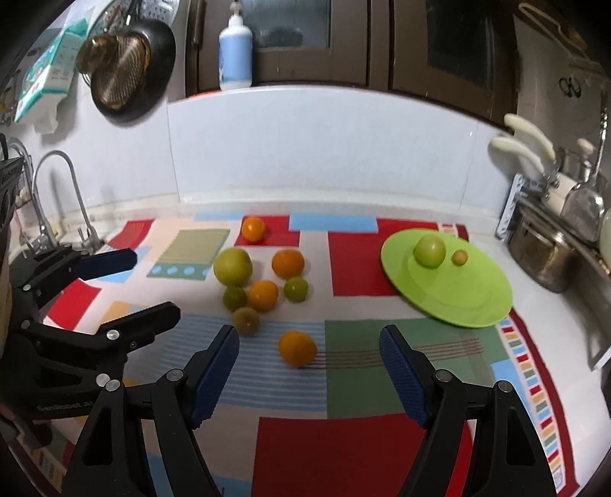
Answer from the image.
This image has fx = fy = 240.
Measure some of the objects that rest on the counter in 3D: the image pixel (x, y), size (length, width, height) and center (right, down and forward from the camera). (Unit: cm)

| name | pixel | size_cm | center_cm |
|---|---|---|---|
| orange fruit | [296, 348] | [3.3, 2.7, 2.7] | [-0.8, 9.3, 19.7] |
| small green fruit | [296, 289] | [2.4, 1.7, 2.3] | [-1.1, 5.0, 26.6] |

